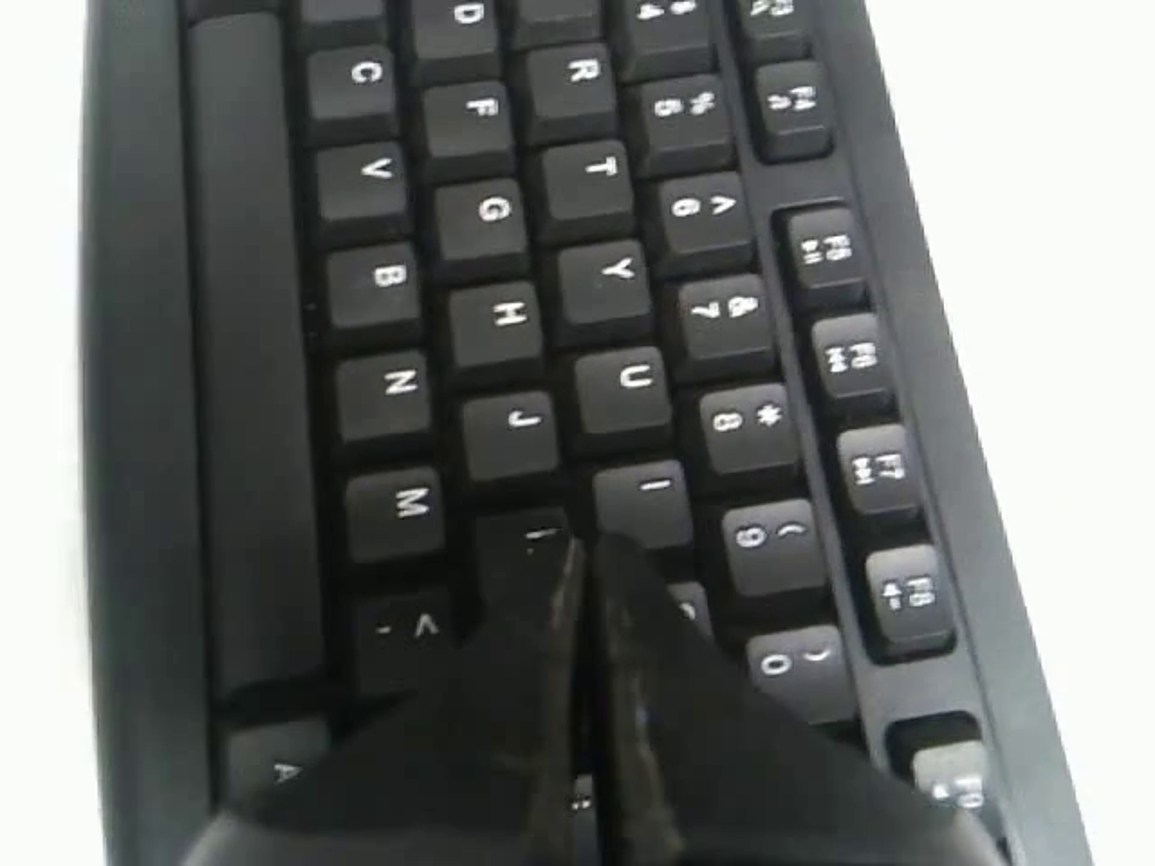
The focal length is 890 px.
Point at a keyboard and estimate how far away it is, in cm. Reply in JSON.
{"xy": [455, 278], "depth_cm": 15.0}
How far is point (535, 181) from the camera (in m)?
0.154
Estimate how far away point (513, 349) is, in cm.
14.5
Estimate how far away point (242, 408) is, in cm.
14.2
